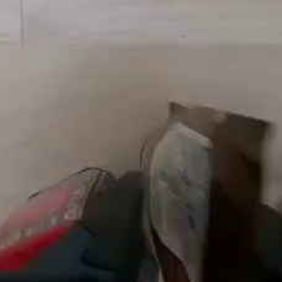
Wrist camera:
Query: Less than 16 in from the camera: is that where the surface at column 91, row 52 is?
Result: Yep.
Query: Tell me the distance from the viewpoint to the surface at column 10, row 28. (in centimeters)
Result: That's 17.7 cm.
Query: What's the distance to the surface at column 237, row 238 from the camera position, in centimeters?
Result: The surface at column 237, row 238 sits about 7.6 cm away.
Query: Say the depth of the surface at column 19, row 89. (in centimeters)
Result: Estimated at 18.2 cm.
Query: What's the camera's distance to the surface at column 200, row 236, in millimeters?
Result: I'd estimate 99 mm.
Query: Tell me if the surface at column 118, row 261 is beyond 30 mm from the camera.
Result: Yep.
